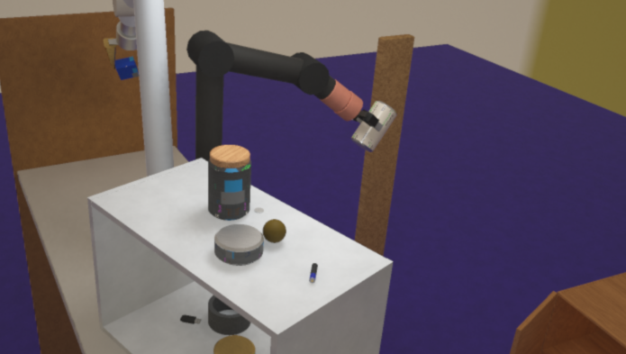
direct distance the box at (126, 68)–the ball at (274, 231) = 3.1 feet
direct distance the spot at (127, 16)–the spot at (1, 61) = 1.6 feet
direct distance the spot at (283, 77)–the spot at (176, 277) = 1.7 feet
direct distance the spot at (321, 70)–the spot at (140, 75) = 1.4 feet
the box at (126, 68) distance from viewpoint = 6.1 feet
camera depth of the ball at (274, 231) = 3.8 feet
